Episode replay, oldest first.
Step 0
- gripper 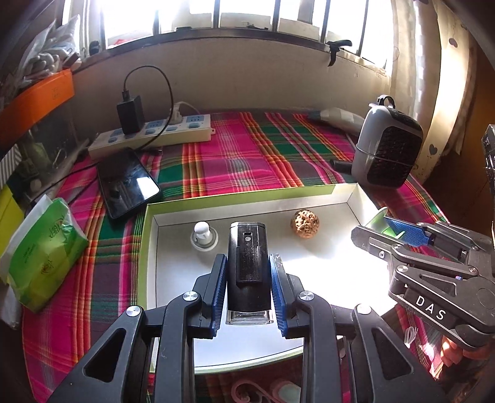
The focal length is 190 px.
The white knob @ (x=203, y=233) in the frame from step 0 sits 154 mm from the camera.
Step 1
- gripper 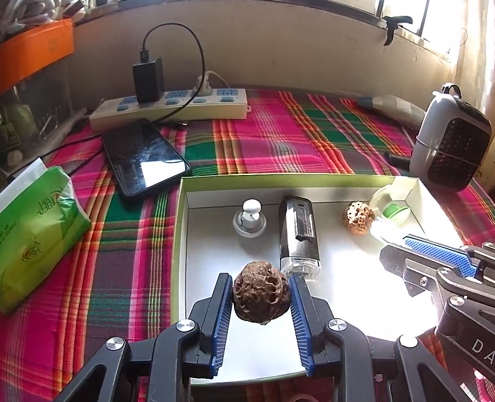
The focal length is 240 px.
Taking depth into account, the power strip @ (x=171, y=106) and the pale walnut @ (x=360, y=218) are 282 mm apart.
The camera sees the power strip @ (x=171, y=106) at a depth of 311 mm.
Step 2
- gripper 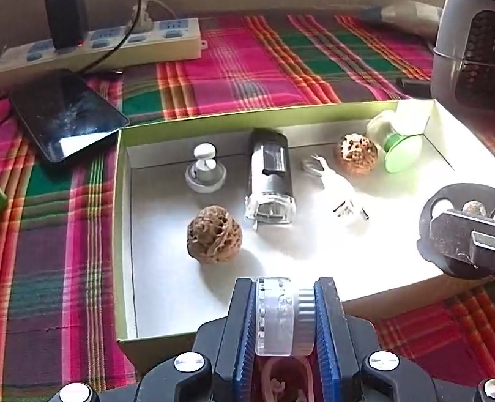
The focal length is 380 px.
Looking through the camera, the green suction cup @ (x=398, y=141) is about 233 mm away.
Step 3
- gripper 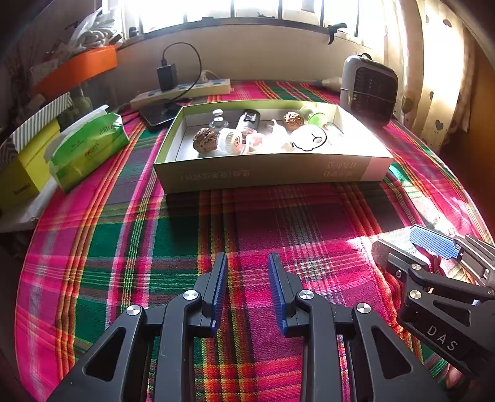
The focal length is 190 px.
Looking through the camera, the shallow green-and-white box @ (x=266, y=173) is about 159 mm away.
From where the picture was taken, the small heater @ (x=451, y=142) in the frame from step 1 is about 201 mm away.
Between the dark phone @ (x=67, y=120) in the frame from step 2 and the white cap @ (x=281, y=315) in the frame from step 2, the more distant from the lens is the dark phone.
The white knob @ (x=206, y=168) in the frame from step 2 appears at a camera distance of 222 mm.
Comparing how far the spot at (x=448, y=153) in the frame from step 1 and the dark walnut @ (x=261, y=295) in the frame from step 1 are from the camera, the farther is the spot at (x=448, y=153) in the frame from step 1.
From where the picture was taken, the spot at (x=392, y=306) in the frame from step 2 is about 163 mm away.
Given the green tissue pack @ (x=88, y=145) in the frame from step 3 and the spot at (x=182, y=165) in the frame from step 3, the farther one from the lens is the green tissue pack @ (x=88, y=145) in the frame from step 3.
